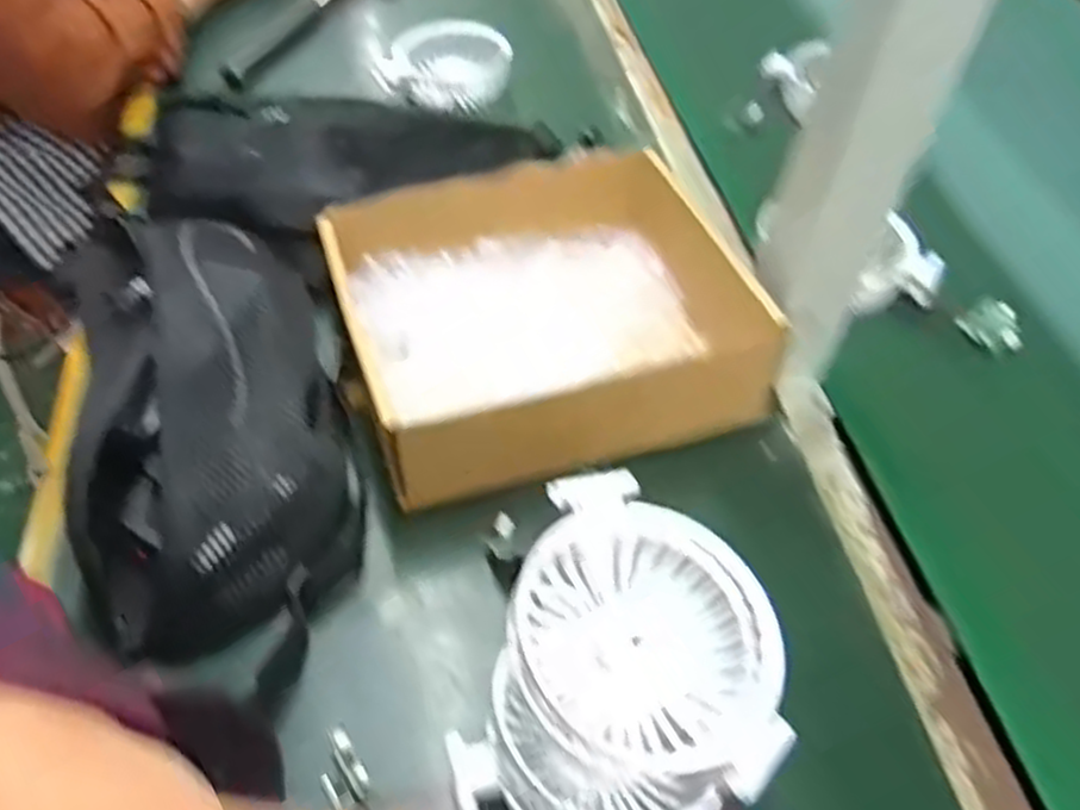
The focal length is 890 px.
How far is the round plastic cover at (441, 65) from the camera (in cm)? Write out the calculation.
Opposite edges: (372, 58), (510, 77)
Actual size ≈ 11.1 cm
Apparent size = sqrt((510 - 372)^2 + (77 - 58)^2) = 139 px
Distance = focal length * actual size / apparent size = 890 * 11.1 / 139 = 71.1 cm
